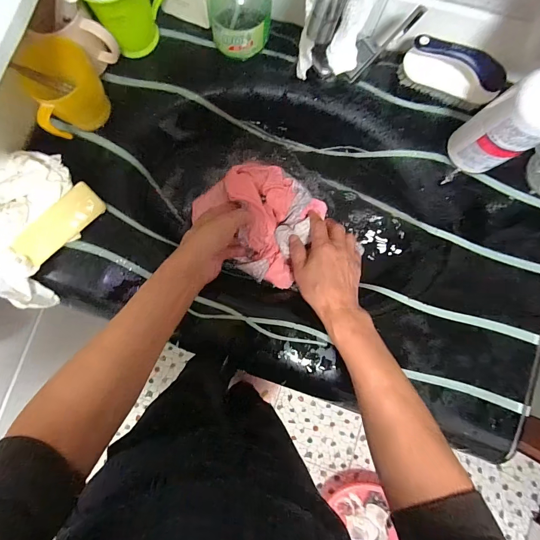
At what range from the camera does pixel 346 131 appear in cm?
53.2

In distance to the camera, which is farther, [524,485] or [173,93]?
[524,485]

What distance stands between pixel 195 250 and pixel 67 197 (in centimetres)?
22.5

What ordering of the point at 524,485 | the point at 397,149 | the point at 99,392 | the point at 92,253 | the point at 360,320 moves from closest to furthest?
the point at 99,392 → the point at 360,320 → the point at 92,253 → the point at 397,149 → the point at 524,485

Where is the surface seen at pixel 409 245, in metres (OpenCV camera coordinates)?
(0.197, -0.038, 0.521)

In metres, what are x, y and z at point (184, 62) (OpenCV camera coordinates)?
(-0.136, -0.327, 0.504)

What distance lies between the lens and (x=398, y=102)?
511mm

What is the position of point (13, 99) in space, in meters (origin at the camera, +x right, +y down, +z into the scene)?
(-0.366, -0.244, 0.433)

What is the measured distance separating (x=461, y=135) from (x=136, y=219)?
47.9cm

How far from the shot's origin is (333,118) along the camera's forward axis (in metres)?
0.529

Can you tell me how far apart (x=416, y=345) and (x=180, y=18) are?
593 millimetres

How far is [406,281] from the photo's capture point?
51.1 cm

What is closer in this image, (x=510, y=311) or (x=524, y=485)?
(x=510, y=311)

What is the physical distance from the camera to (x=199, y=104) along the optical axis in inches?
20.34

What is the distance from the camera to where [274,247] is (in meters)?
0.507

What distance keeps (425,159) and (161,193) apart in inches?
15.64

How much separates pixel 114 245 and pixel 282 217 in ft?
0.828

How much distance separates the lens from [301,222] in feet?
1.643

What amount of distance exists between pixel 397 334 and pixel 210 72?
477 millimetres

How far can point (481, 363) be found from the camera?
0.494 meters

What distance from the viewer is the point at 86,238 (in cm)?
46.8

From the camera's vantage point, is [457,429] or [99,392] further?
[457,429]

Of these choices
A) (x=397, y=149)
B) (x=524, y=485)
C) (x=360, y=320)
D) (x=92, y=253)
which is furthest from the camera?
(x=524, y=485)
